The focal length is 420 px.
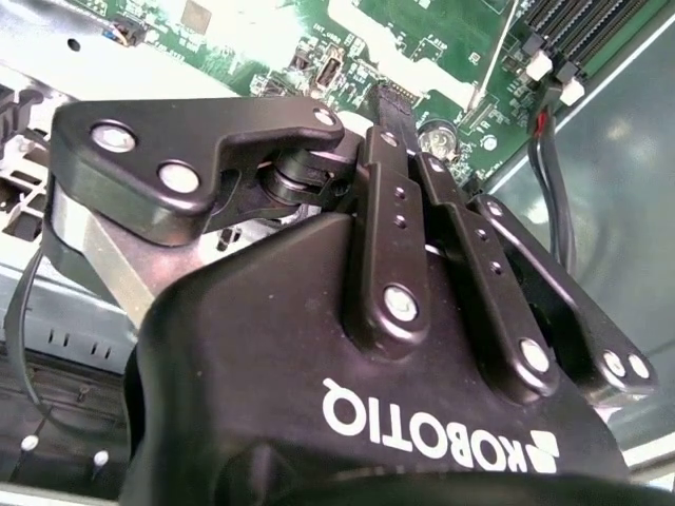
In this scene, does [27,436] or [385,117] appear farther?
[27,436]

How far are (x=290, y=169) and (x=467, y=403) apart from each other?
0.223 ft

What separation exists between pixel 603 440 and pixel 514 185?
6.35 inches

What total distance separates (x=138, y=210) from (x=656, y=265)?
0.497 ft

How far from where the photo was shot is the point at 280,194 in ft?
0.35

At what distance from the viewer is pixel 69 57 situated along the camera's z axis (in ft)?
0.65

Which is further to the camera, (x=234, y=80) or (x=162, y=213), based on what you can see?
(x=234, y=80)

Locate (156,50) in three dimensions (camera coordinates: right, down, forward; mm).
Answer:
(-80, -90, 184)

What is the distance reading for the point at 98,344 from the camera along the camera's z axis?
0.636ft

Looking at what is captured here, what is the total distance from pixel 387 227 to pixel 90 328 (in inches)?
6.52

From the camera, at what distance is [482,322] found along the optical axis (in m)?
0.07

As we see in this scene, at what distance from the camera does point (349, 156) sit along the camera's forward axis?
11.0 cm

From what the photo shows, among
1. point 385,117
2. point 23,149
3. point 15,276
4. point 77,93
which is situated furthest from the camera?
point 77,93

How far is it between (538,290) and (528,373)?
41 millimetres

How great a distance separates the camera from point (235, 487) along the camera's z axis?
43 mm

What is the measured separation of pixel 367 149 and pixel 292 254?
4.7 centimetres

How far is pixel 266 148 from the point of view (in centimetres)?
9.4

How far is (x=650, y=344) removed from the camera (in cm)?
12.6

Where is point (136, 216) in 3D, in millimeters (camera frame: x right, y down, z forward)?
(-32, -6, 67)

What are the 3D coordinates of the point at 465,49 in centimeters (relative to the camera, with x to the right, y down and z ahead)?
(5.6, -8.9, 18.2)

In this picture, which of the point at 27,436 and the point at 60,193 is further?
the point at 27,436

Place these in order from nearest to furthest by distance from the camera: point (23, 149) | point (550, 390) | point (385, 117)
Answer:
point (550, 390) → point (385, 117) → point (23, 149)

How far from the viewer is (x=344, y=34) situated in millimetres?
179
